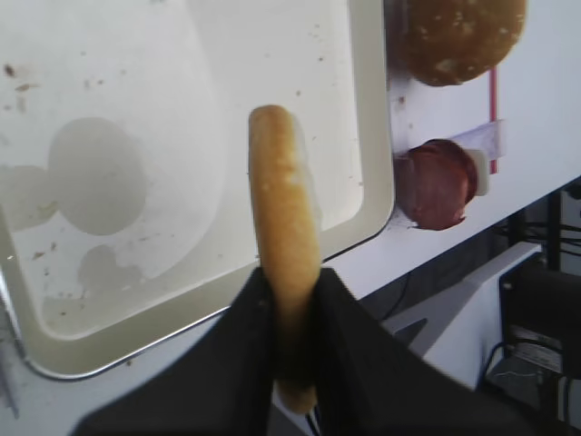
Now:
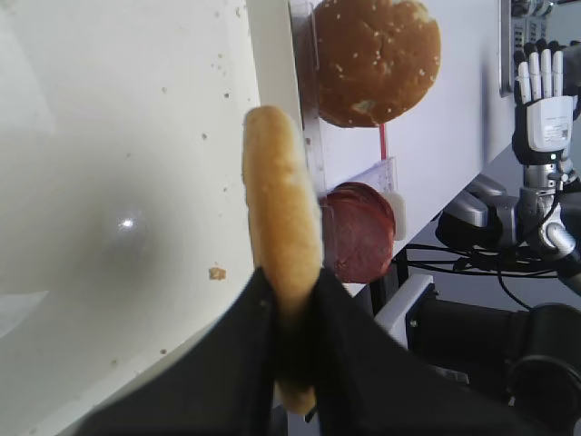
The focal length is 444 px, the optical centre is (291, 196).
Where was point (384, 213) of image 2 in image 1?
[463, 165]
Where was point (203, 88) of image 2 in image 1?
[299, 51]
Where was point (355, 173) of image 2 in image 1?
[454, 133]
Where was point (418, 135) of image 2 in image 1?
[540, 100]
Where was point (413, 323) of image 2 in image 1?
[507, 286]
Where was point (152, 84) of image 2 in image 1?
[256, 47]
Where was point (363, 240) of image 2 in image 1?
[439, 189]
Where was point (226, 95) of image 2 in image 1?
[320, 59]
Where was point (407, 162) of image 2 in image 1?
[523, 126]
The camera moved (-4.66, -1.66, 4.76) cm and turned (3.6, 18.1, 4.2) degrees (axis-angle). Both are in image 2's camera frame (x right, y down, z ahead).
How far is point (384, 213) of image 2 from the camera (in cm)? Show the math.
Match in image 1: (463, 165)
Lens distortion: small
Without the rotation = (463, 165) rotated by (-3.6, -18.1, -4.2) degrees = (313, 188)
Parallax in x = 313 - 384 = -71 px
Pixels from centre = 313 - 291 = 22 px
Depth = (focal length × move right - pixels from centre × move ahead) / parallax = (444 × (-4.66) - 22 × 4.76) / (-71) = (-2069.04 - 104.72) / (-71) = -2173.76 / (-71) = 30.6 cm
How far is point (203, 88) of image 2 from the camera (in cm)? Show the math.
Match in image 1: (299, 51)
Lens distortion: small
Without the rotation = (299, 51) rotated by (-3.6, -18.1, -4.2) degrees = (146, 80)
Parallax in x = 146 - 203 = -57 px
Pixels from centre = 146 - 291 = -145 px
Depth = (focal length × move right - pixels from centre × move ahead) / parallax = (444 × (-4.66) - (-145) × 4.76) / (-57) = (-2069.04 - (-690.2)) / (-57) = -1378.84 / (-57) = 24.2 cm
